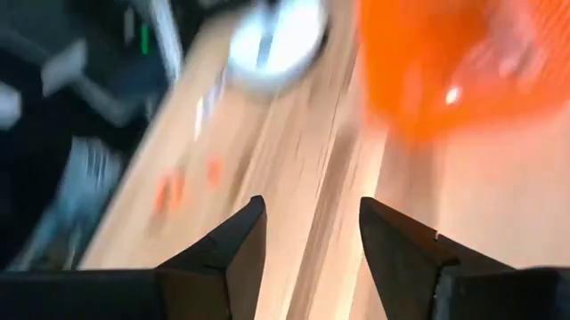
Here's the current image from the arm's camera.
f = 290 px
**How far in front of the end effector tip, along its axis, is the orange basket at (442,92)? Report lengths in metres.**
0.124 m

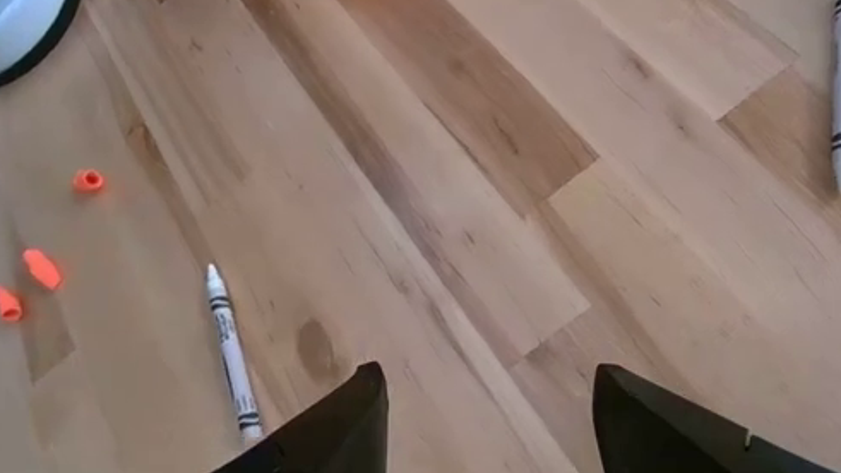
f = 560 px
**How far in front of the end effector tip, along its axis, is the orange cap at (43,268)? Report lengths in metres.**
0.199 m

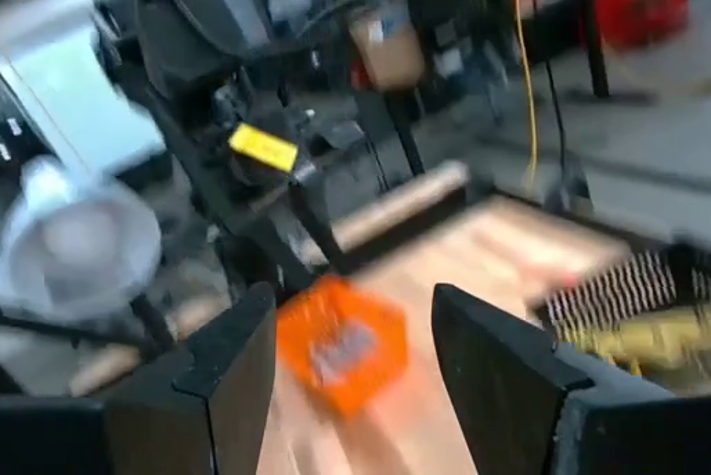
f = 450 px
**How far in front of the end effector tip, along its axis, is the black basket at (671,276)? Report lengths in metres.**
0.259 m

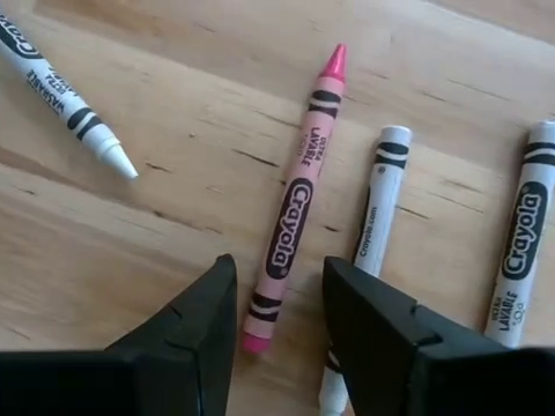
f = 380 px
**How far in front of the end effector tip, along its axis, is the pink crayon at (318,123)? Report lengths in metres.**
0.018 m

